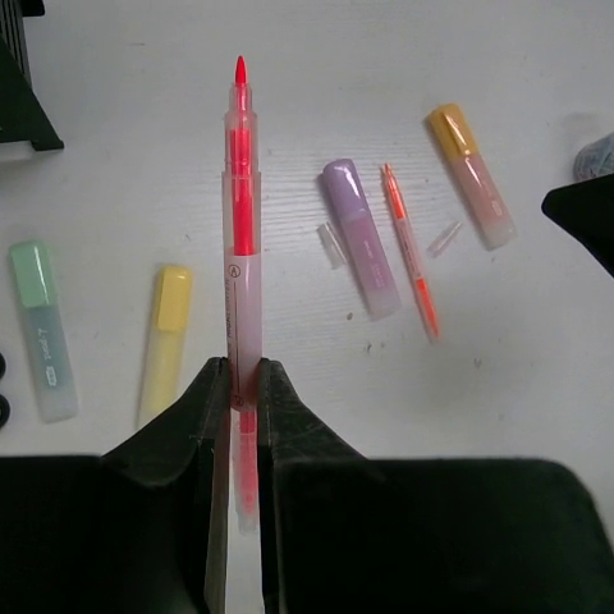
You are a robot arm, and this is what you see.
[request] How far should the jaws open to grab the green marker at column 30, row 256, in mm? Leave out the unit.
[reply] 24
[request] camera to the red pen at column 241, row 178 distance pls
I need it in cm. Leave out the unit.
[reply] 12.2
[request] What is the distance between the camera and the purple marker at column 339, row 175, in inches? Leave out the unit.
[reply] 14.2
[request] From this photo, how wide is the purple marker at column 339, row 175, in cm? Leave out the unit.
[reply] 2.3
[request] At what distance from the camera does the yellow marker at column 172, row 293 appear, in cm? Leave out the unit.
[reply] 33.8
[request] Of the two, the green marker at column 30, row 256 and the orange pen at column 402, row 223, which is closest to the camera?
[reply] green marker
